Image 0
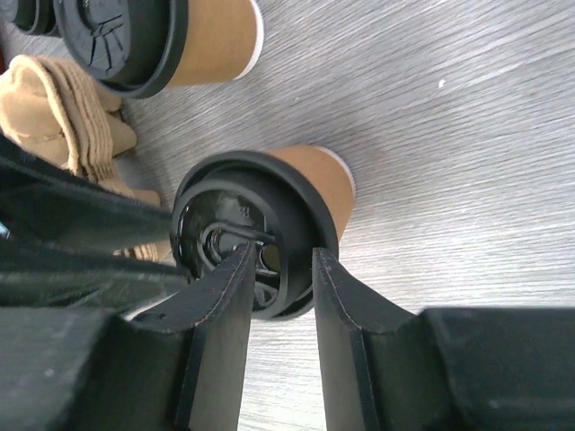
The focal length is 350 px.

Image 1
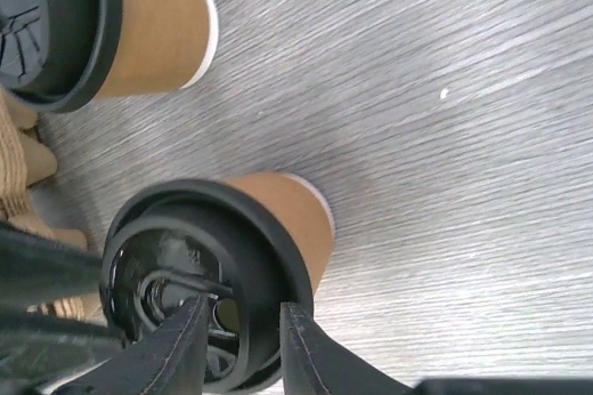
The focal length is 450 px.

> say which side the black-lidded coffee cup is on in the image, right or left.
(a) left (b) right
(a)
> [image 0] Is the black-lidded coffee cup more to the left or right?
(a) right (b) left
(b)
